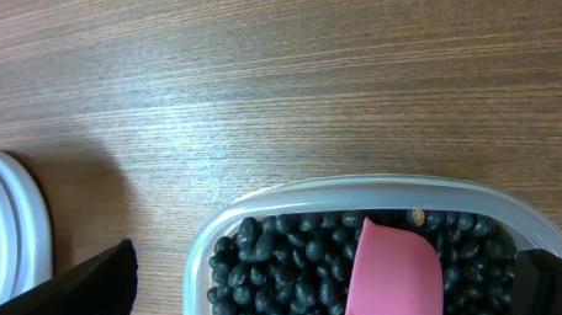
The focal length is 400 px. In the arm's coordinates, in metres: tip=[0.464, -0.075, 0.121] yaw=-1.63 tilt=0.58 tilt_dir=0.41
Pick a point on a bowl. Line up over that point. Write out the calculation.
Bowl: pixel (391, 191)
Where the gripper would land: (382, 220)
Gap right in the image: about 0.005 m
Gap up in the image: about 0.013 m
Image right, in the arm's axes = (cos(yaw), sin(yaw)) = (cos(-1.63), sin(-1.63)) = (-0.059, -0.998)
Image up, in the arm's axes = (-sin(yaw), cos(yaw)) = (0.998, -0.059)
Move = gap right * image right + gap up * image up = 0.005 * (-0.059, -0.998) + 0.013 * (0.998, -0.059) = (0.013, -0.006) m
Target = tip + move = (0.464, -0.075) + (0.013, -0.006) = (0.477, -0.081) m
Distance to move = sqrt(0.013^2 + (-0.006)^2) = 0.014 m
Lined up to begin with (within 0.02 m)? 0.014 < 0.02, so yes
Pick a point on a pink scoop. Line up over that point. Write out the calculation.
Pink scoop: pixel (393, 304)
Where the gripper would land: (382, 220)
Gap right in the image: about 0.008 m
Gap up in the image: about -0.026 m
Image right, in the arm's axes = (cos(yaw), sin(yaw)) = (cos(-1.63), sin(-1.63)) = (-0.059, -0.998)
Image up, in the arm's axes = (-sin(yaw), cos(yaw)) = (0.998, -0.059)
Move = gap right * image right + gap up * image up = 0.008 * (-0.059, -0.998) + (-0.026) * (0.998, -0.059) = (-0.026, -0.006) m
Target = tip + move = (0.464, -0.075) + (-0.026, -0.006) = (0.438, -0.081) m
Distance to move = sqrt((-0.026)^2 + (-0.006)^2) = 0.027 m
Lined up to begin with (within 0.02 m)? 0.027 >= 0.02, so no
